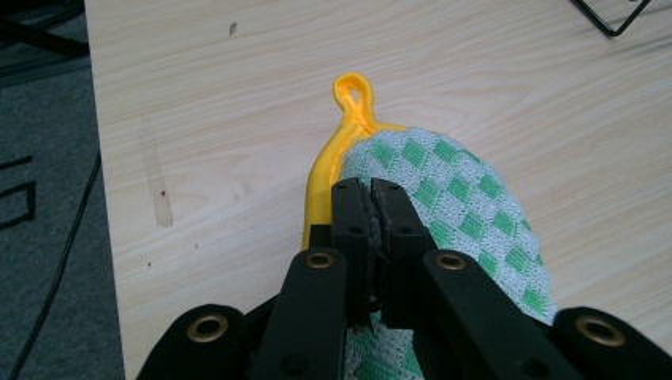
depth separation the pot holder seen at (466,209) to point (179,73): 110 mm
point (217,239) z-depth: 202 mm
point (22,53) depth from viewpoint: 1230 mm
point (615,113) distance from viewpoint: 244 mm
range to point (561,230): 205 mm
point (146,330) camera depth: 181 mm
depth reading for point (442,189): 151 mm
